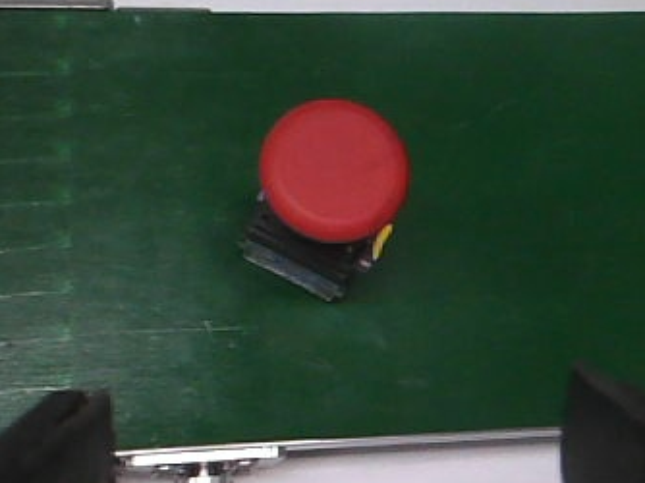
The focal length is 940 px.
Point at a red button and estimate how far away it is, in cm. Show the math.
Position in the image: (333, 161)
Edge pixels: (259, 170), (408, 170)
Span in pixels = 408 - 259 = 149 px
True span ~ 3.9 cm
Depth = focal length * true span / span in pixels = 940 * 3.9 / 149 = 24.6 cm
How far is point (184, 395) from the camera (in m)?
0.293
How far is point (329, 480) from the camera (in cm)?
36.0
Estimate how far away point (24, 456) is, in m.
0.096
